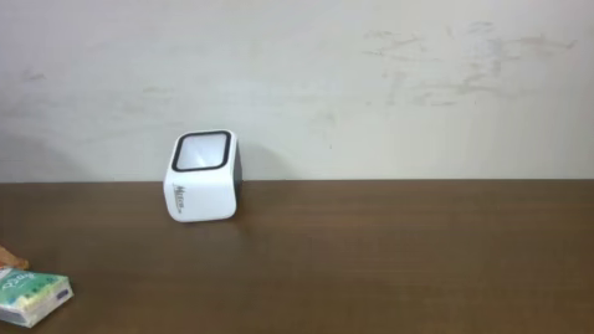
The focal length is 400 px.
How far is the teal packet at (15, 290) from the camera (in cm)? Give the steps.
True size: about 5.0 cm
Endpoints: (11, 321), (19, 270)
Size in the image = sqrt((19 - 11)^2 + (321 - 270)^2) = 52 px
Distance from the camera = focal length * true size / size in the image = 400 * 5.0 / 52 = 38.5 cm
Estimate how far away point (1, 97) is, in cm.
63.4
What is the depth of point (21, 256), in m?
0.483
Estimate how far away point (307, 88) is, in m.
0.572
